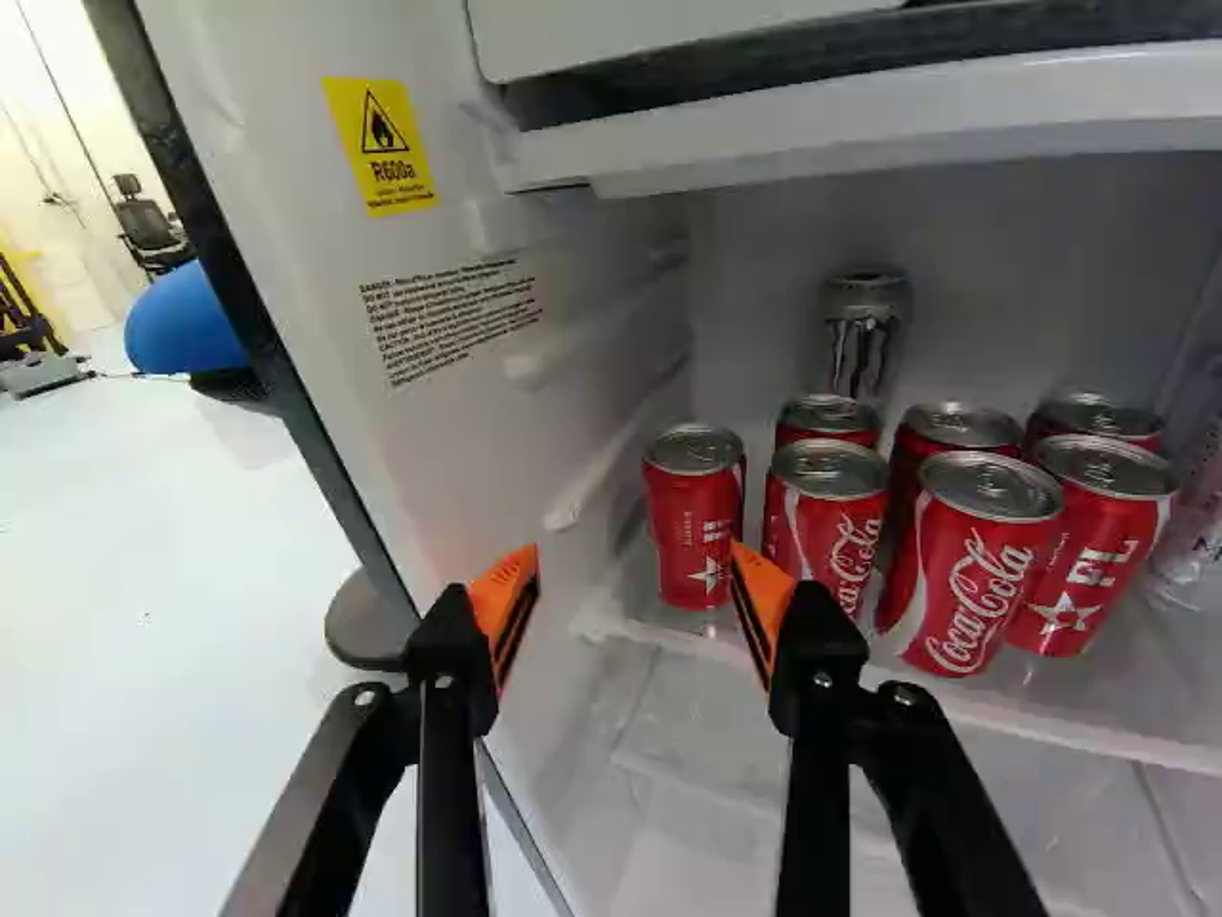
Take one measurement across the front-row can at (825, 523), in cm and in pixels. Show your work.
Real size ≈ 4.6 cm
Edges: (778, 514), (879, 535)
Size in the image = √((879 - 778)² + (535 - 514)²) = 103 px
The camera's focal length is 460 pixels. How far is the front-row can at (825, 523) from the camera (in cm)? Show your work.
Depth = focal length × real size / size in the image = 460 × 4.6 / 103 = 20.5 cm
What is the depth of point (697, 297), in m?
0.418
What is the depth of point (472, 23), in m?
0.137
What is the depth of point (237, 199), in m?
0.104
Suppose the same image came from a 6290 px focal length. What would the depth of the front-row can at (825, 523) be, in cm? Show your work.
Depth = focal length × real size / size in the image = 6290 × 4.6 / 103 = 280.9 cm
